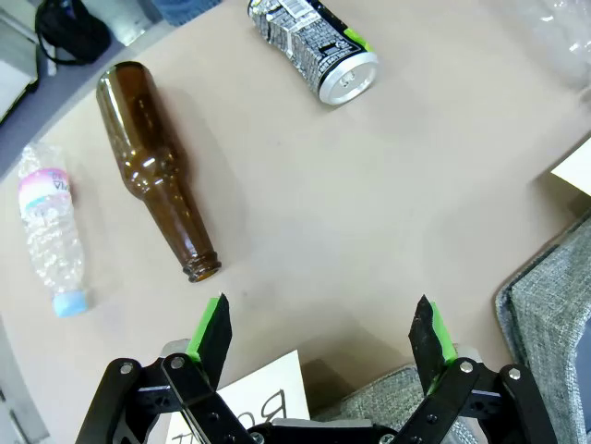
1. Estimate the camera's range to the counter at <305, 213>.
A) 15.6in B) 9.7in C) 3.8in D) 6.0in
B
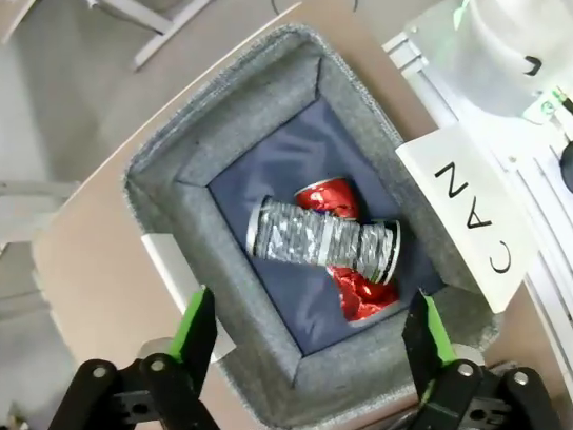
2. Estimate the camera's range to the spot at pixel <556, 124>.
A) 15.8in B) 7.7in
A
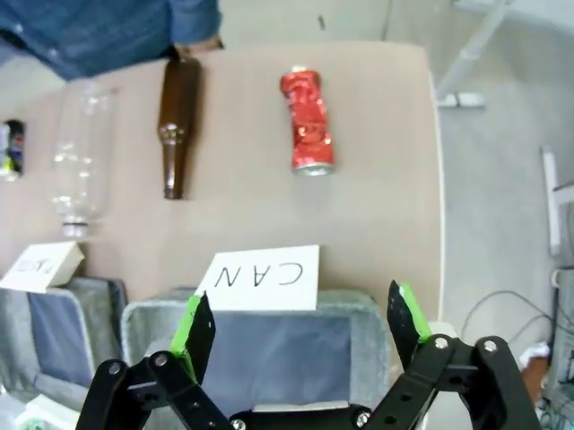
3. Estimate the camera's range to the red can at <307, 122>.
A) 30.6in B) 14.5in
B
